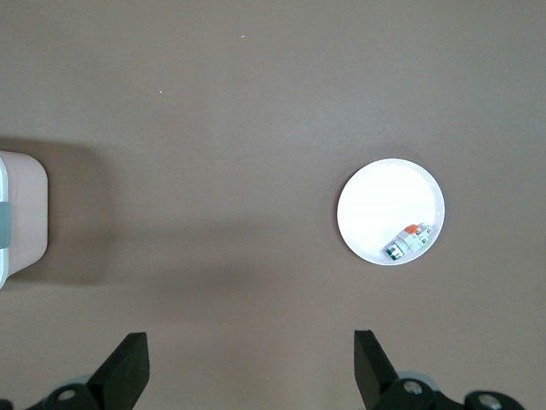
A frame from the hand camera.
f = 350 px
point (x=427, y=243) camera range ... 23.5 inches
point (x=128, y=19) distance from lens ... 23.2 inches
Euclidean point (x=330, y=360)–point (x=128, y=19) ... 27.5 inches
